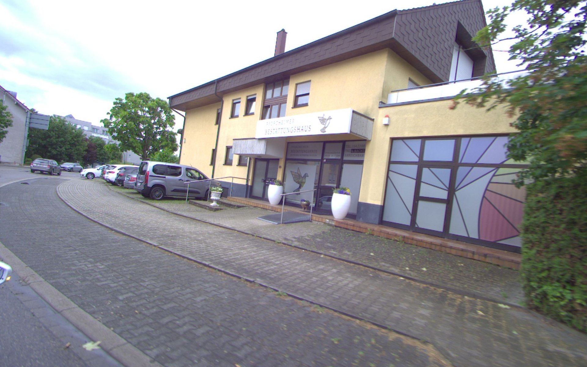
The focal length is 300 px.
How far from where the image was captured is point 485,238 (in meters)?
7.99

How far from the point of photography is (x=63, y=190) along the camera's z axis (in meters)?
15.4

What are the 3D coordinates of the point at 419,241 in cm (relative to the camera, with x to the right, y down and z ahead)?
(326, 124, 789)

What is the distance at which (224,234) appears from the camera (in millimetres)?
8198

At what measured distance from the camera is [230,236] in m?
7.90

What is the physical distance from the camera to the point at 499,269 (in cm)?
627

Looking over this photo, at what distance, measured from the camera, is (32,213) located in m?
8.33

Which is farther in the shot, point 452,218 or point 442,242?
point 452,218

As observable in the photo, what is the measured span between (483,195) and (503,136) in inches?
61.2

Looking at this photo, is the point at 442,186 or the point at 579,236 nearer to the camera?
the point at 579,236

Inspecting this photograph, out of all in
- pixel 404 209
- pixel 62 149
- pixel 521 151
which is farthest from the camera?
pixel 62 149

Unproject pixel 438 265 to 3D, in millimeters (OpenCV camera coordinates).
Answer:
(3070, 1507, 6458)

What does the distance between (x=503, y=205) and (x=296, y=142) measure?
8447mm

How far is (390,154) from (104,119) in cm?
3466

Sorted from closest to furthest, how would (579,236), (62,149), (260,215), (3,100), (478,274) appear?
(579,236), (478,274), (260,215), (3,100), (62,149)

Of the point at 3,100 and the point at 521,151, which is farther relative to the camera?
the point at 3,100

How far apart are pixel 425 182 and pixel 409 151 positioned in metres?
1.15

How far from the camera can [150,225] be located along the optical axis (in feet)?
26.9

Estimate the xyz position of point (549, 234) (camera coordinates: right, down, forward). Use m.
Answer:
(3.47, 0.56, 4.12)

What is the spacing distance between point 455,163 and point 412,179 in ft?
4.40

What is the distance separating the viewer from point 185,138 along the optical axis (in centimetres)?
2570

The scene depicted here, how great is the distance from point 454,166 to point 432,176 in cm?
68

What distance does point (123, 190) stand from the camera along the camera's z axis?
19.6 m
